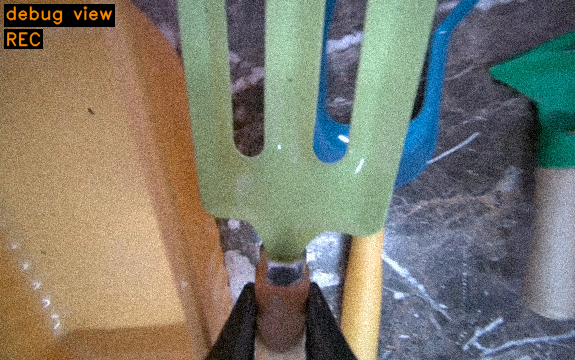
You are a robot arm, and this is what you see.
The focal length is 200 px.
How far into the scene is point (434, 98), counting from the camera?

about 0.11 m

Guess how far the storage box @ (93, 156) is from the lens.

about 0.12 m

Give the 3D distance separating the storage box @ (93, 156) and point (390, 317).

about 0.23 m

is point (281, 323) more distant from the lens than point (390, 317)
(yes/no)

no

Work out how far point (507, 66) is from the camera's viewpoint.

about 0.11 m

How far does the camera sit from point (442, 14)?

about 0.10 m

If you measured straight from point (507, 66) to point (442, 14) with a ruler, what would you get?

about 0.04 m

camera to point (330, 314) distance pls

about 0.07 m

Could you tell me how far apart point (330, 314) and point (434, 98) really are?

about 0.12 m

